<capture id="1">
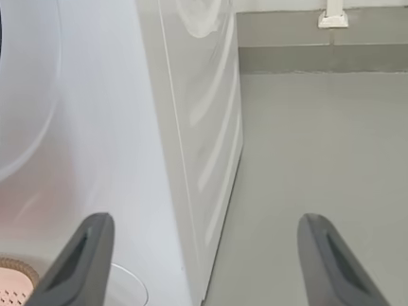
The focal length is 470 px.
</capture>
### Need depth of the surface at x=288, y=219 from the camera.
70.5 cm

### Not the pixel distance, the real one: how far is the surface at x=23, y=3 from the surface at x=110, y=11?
8.3 cm

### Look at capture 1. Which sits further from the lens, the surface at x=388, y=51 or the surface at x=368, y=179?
the surface at x=388, y=51

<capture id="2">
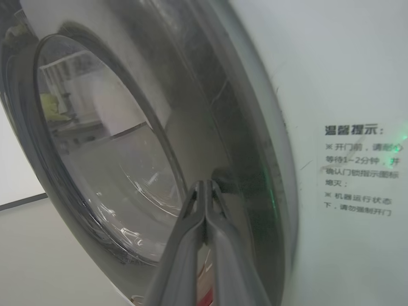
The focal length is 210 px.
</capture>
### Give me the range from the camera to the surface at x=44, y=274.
70.5 cm

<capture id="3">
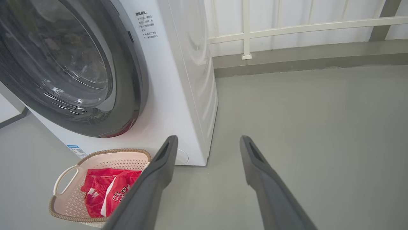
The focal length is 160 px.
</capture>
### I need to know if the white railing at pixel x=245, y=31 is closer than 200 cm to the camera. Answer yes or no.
yes

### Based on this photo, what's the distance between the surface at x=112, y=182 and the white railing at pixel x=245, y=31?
99.8 cm

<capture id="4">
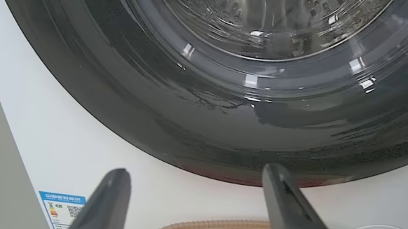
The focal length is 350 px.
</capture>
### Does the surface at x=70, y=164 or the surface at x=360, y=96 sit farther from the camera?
the surface at x=70, y=164

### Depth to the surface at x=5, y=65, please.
34.1 cm

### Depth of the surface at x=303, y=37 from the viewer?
31.7 cm

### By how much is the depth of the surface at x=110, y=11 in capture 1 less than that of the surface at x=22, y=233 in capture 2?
62.0 cm

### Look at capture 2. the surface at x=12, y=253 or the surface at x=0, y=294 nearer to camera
the surface at x=0, y=294

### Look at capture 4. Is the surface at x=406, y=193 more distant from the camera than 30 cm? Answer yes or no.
yes

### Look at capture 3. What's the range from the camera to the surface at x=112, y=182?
47.1 cm

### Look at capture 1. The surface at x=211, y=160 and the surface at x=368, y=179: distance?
31.3 cm

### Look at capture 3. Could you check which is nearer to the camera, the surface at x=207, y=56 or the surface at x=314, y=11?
the surface at x=207, y=56

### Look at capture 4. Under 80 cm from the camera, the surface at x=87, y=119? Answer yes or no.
yes

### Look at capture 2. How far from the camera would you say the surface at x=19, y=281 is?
69.7 cm

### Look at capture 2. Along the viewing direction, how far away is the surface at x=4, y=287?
67.3 cm

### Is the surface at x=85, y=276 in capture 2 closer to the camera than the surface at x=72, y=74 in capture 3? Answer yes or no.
no

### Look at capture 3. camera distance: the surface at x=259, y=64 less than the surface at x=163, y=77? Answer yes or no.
no

